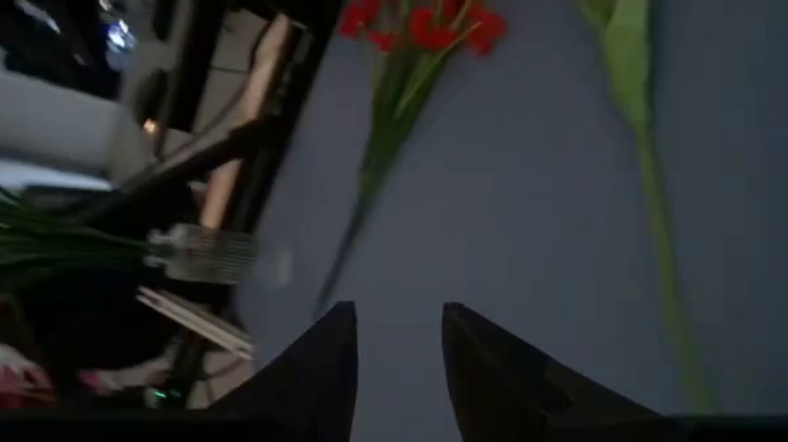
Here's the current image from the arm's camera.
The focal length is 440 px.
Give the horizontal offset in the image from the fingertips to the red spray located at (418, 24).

Right 0.030 metres

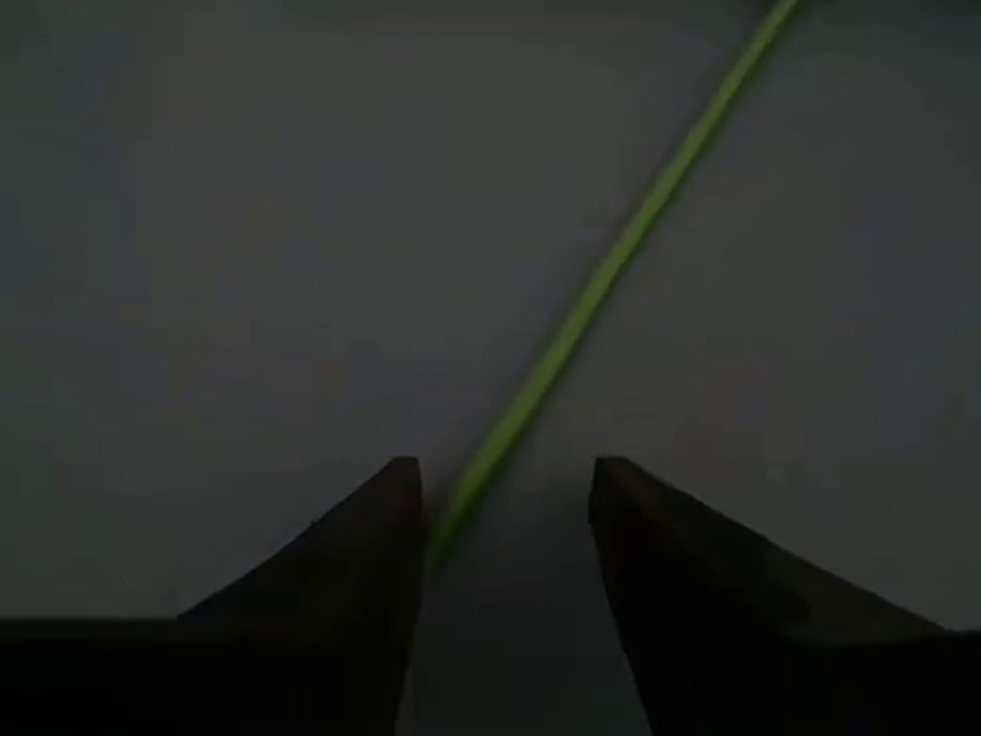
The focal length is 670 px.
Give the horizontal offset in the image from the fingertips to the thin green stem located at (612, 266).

Right 0.019 metres

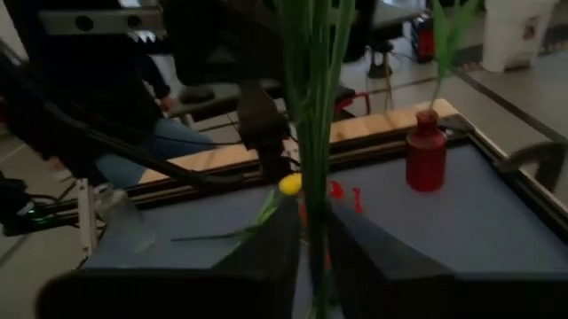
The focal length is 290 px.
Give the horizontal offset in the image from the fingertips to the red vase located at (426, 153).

Right 0.194 metres

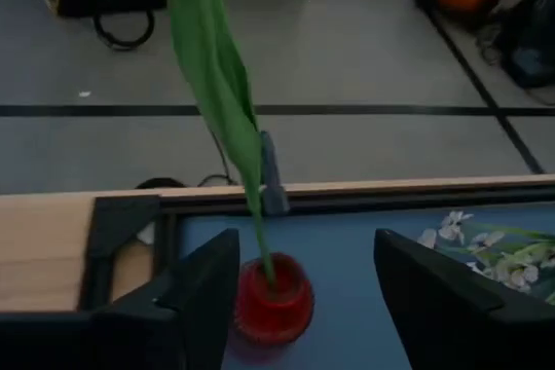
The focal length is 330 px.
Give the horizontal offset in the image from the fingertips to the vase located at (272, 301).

Left 0.015 metres

